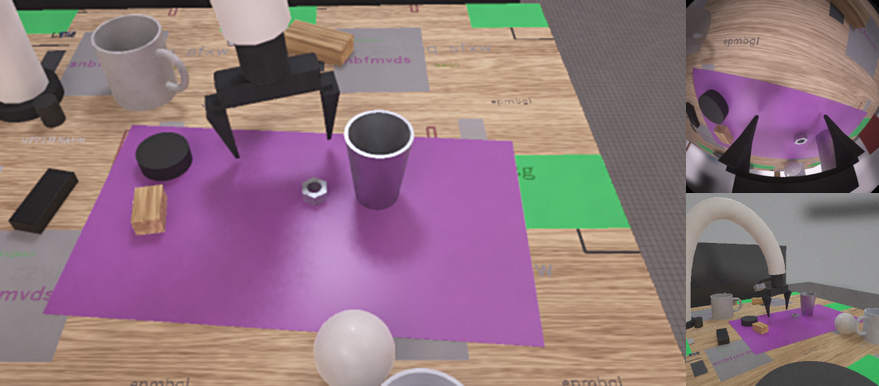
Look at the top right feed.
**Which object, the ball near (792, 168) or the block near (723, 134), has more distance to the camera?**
the ball

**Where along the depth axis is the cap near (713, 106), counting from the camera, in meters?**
approx. 0.090 m

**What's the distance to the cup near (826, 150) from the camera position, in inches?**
approx. 4.6 in

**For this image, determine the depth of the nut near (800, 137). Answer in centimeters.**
approx. 14.5 cm

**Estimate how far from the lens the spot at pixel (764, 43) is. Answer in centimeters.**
approx. 7.7 cm

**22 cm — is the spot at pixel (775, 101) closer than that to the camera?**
yes

